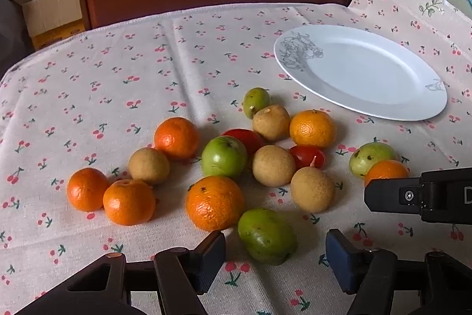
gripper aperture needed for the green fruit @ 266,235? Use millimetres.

My estimate is 27 millimetres.

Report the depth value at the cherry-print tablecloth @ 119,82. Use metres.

Roughly 0.260 metres.

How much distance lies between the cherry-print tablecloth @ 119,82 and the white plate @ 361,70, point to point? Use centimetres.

Looks like 26.3 centimetres.

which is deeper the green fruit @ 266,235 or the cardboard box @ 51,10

the cardboard box

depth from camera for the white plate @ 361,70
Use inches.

12.4 inches, roughly.

